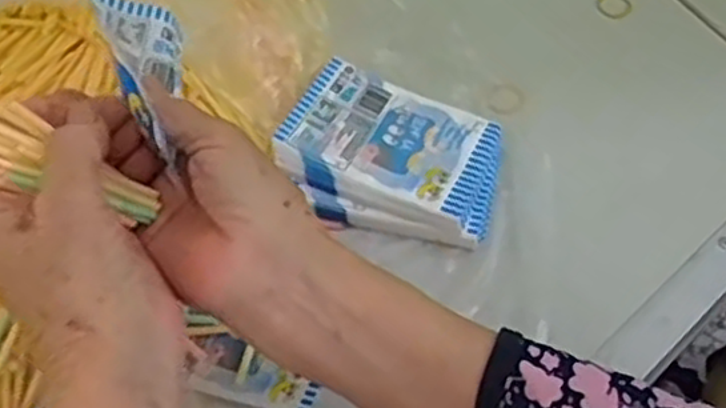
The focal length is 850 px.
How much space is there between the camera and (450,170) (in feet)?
1.483

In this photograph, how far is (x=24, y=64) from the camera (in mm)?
509

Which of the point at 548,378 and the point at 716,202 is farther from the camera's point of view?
the point at 716,202

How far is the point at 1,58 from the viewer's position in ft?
1.715

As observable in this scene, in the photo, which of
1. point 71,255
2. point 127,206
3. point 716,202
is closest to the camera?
point 71,255

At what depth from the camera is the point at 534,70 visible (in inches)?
19.65

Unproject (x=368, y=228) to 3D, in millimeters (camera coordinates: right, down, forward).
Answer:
(4, 13, 454)

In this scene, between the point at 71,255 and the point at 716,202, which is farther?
the point at 716,202

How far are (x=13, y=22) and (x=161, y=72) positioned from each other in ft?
0.517

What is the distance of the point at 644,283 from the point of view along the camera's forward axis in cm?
43.9

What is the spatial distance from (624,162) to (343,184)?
0.522 ft

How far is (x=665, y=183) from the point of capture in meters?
0.463

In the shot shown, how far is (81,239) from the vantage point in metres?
0.326

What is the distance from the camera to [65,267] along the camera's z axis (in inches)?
12.66

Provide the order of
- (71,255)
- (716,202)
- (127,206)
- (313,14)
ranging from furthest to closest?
(313,14) → (716,202) → (127,206) → (71,255)

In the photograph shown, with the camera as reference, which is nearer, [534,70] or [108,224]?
[108,224]

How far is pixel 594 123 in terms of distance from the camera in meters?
0.486

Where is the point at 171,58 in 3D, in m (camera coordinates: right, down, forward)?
(-0.090, -0.070, 0.420)

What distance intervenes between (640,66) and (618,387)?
23.2 centimetres

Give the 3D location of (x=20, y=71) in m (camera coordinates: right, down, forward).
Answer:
(-0.188, -0.075, 0.507)

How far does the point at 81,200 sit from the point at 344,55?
220mm

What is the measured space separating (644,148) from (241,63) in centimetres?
23.0
